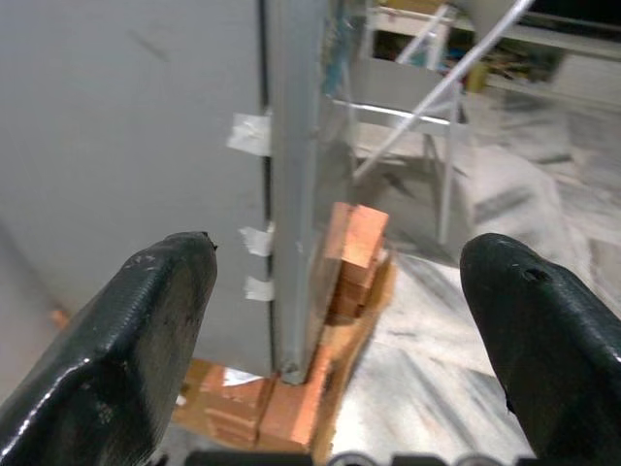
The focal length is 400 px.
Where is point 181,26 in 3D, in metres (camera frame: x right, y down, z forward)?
(-0.094, -0.145, 0.278)

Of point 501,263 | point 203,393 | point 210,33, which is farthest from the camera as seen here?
point 203,393

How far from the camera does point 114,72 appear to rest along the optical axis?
1.059ft

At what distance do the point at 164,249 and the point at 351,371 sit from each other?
86.3 centimetres

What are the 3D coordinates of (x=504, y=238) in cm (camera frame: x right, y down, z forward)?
(4.4, 0.2, 9.1)

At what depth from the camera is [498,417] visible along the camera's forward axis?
0.833m

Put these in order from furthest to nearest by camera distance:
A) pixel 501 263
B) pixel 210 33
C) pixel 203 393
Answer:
pixel 203 393, pixel 210 33, pixel 501 263

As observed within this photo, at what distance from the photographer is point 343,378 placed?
783 mm

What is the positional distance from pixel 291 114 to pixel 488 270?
0.816 ft

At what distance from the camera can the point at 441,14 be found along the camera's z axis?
1142mm

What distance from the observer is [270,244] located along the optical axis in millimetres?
410

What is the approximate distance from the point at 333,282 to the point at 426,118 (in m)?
0.487

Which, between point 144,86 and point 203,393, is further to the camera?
point 203,393

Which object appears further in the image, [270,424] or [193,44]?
[270,424]

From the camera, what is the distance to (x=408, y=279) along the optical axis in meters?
1.089

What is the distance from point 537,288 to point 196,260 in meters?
0.069

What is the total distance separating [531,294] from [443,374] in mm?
914

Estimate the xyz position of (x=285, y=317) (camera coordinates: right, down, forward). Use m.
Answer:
(-0.036, 0.110, 0.502)

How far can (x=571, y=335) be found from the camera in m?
0.063

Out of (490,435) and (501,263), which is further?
(490,435)

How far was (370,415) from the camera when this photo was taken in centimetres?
81.3

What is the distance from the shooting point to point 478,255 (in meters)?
0.093

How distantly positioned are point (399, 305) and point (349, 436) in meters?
0.357
